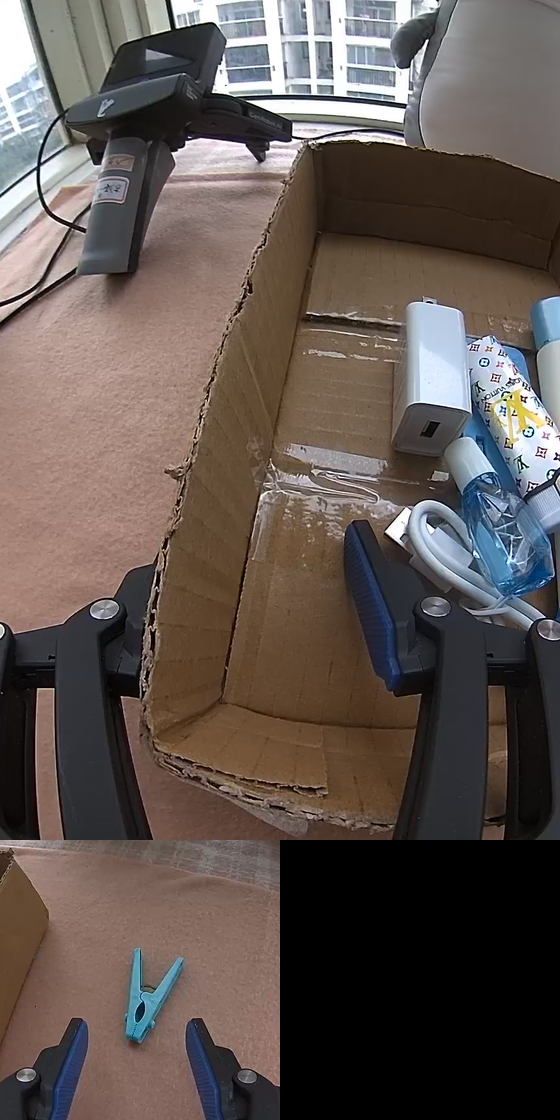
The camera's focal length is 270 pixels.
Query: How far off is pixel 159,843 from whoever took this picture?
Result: Around 20.8 cm
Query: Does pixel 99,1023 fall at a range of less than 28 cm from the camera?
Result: Yes
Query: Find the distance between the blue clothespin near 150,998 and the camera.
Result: Around 14.4 cm
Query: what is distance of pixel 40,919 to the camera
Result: Around 16.8 cm
